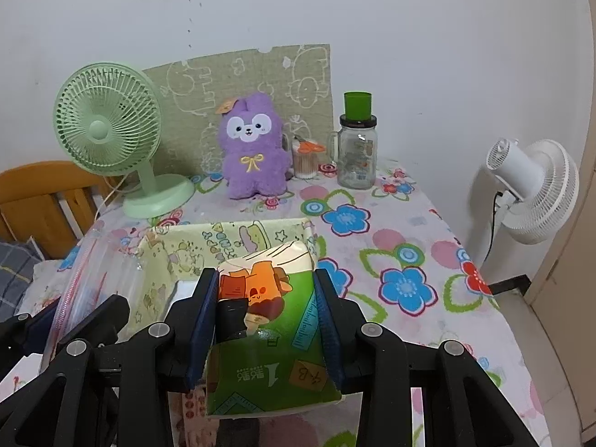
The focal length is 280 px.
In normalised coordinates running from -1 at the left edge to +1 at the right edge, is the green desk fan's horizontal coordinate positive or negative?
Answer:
Negative.
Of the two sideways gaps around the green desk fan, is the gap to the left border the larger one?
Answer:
No.
